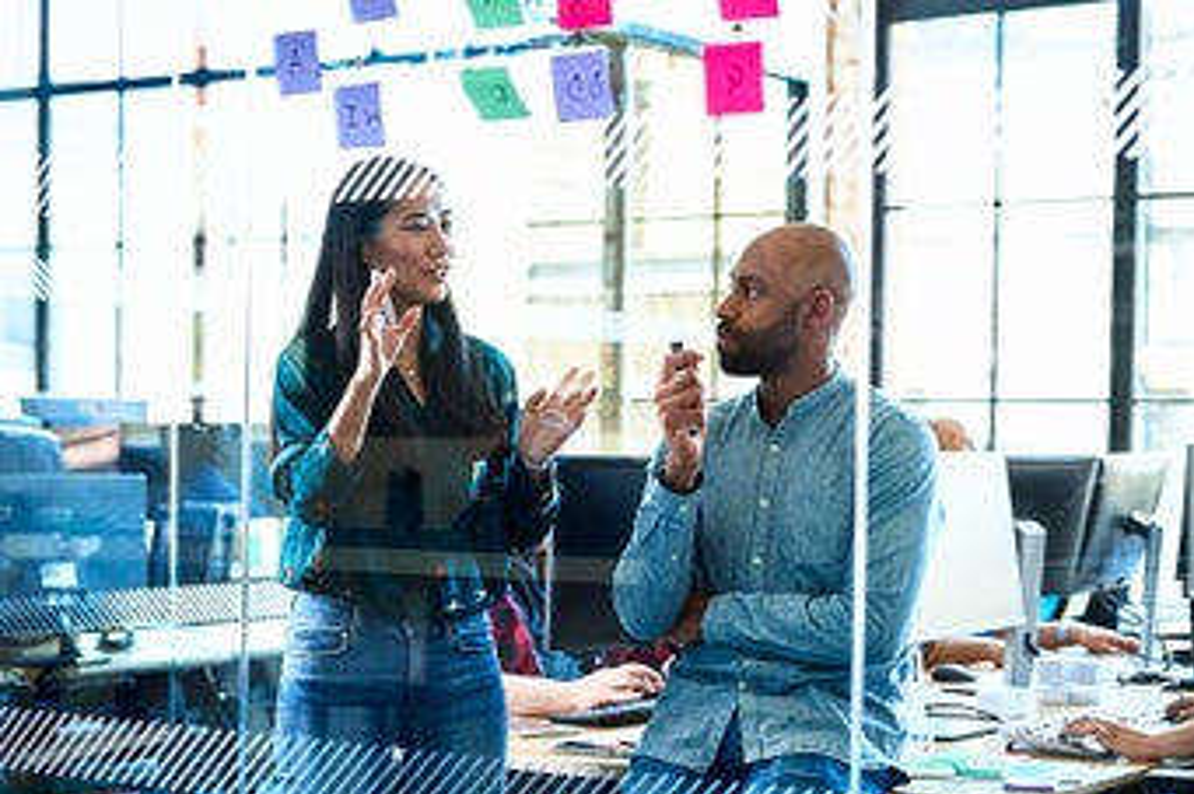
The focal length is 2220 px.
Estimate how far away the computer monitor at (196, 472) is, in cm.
407.0
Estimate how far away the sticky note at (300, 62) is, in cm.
382.4
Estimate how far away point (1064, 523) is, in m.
3.279
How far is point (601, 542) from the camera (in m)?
3.389
